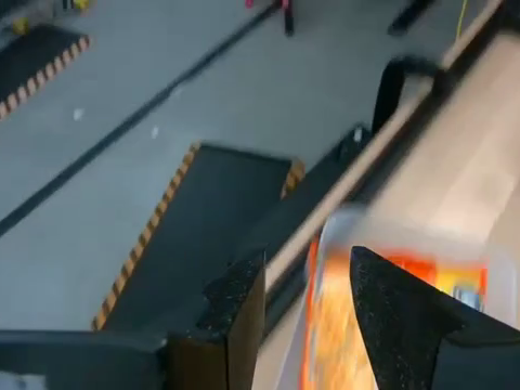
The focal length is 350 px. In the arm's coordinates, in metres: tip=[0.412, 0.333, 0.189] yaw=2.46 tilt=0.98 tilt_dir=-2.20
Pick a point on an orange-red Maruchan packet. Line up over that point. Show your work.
Orange-red Maruchan packet: at (337, 368)
Where the gripper would land: (307, 345)
Gap right in the picture ~ 0.015 m
Gap up in the picture ~ -0.012 m
Picture right, in the arm's axes = (cos(yaw), sin(yaw)) = (cos(2.46), sin(2.46)) = (-0.777, 0.630)
Picture up, in the arm's axes = (-sin(yaw), cos(yaw)) = (-0.630, -0.777)
Move = gap right * picture right + gap up * picture up = 0.015 * (-0.777, 0.630) + (-0.012) * (-0.630, -0.777) = (-0.004, 0.019) m
Target = tip + move = (0.412, 0.333) + (-0.004, 0.019) = (0.408, 0.352) m
Length of the move = sqrt((-0.004)**2 + 0.019**2) = 0.019 m
Lined up before the move (within 0.02 m)? 0.019 < 0.02, so yes
